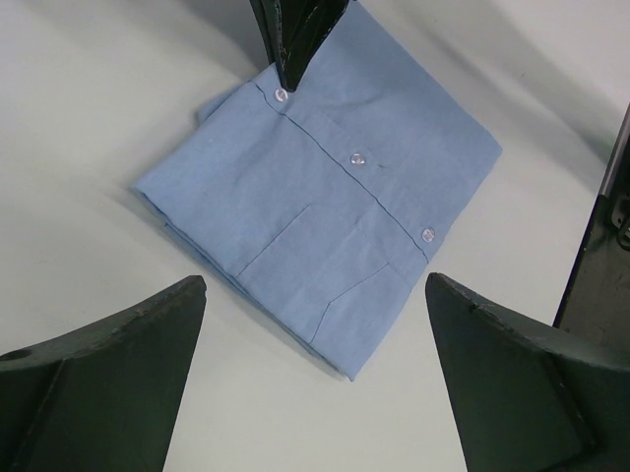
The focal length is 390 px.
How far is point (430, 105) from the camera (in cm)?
38.3
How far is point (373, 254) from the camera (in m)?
0.33
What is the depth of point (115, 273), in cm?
27.4
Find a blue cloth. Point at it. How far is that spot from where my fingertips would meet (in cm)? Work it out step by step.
Where the fingertips would meet: pixel (308, 279), depth ≈ 14.9 cm
Blue cloth: pixel (320, 194), depth ≈ 31.2 cm
Forward = object depth − fingertip depth = 31.2 − 14.9 = 16.3 cm
Right of the fingertips ≈ 0.7 cm
Down from the fingertips ≈ -4.9 cm
Total distance = √(forward² + right² + down²) = √(16.3² + 0.7² + (-4.9)²) = 17.0 cm
